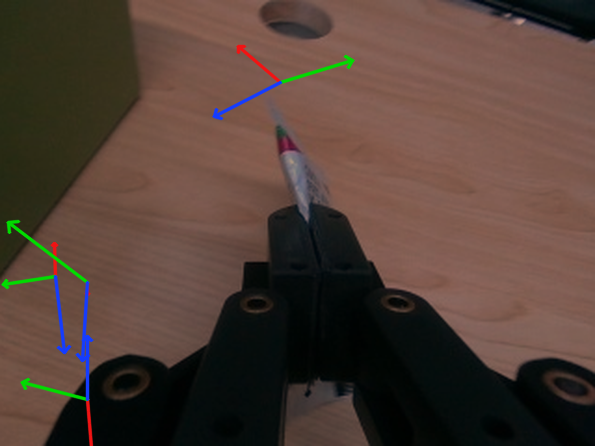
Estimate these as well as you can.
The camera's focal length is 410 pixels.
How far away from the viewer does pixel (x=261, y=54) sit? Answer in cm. It's roughly 24.1 centimetres from the lens.
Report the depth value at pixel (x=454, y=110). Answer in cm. Close to 24.5 centimetres.
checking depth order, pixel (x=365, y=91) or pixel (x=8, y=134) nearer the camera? It's pixel (x=8, y=134).
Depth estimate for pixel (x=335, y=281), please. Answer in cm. The camera is 8.2 centimetres from pixel (x=335, y=281).
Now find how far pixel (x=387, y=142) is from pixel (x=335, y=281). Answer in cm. It's about 15.1 centimetres.
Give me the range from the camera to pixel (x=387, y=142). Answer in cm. 21.8 centimetres or so.
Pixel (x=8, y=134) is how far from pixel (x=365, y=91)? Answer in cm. Roughly 18.4 centimetres in a straight line.
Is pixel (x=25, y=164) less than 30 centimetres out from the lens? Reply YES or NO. YES.
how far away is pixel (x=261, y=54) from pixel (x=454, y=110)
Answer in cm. Just about 11.9 centimetres.
